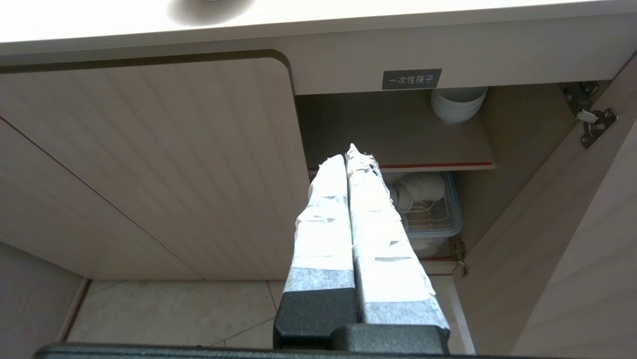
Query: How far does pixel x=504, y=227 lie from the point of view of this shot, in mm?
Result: Seen from the camera, pixel x=504, y=227 lies at a depth of 670 mm.
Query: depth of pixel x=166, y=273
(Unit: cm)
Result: From the viewpoint of this photo, pixel x=166, y=273 is 102.7 cm away.
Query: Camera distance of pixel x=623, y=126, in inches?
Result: Measured from the camera, pixel x=623, y=126 is 15.0 in away.
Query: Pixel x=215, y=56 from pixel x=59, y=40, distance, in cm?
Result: In the real scene, pixel x=215, y=56 and pixel x=59, y=40 are separated by 15.7 cm, point to point.
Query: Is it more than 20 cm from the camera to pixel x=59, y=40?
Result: yes
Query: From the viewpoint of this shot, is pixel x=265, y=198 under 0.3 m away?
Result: no
